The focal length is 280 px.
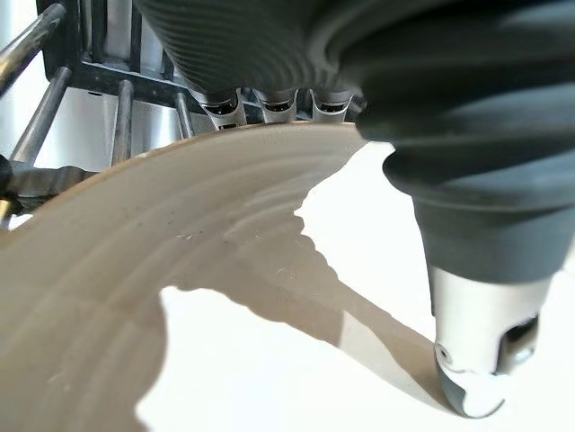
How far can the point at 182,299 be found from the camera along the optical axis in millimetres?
95

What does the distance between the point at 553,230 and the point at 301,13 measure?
0.211 ft

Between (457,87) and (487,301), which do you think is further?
(487,301)

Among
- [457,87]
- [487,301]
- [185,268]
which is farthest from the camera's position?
[185,268]

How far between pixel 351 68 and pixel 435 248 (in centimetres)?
4.5

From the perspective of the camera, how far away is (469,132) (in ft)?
0.160

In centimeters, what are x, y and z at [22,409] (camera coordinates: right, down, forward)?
(-6.6, 4.3, 6.7)

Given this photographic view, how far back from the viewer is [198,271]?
0.100m

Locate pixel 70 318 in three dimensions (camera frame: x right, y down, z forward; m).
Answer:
(-0.062, 0.024, 0.078)

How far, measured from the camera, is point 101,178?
89 mm

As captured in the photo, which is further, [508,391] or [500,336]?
[508,391]

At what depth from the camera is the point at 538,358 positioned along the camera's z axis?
0.127m

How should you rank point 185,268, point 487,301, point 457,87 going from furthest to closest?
1. point 185,268
2. point 487,301
3. point 457,87

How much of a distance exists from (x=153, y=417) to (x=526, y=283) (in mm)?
100

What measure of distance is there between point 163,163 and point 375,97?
0.076m

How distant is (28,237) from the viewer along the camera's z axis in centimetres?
7.4

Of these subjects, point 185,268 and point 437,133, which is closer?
point 437,133

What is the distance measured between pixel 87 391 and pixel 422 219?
0.097 metres

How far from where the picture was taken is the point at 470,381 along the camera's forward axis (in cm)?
9.0

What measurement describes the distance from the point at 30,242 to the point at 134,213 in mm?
27

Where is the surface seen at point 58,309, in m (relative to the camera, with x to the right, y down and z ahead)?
(-0.064, 0.021, 0.077)

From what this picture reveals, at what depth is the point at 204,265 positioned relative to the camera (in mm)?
102

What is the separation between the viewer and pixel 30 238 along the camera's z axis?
0.074 metres
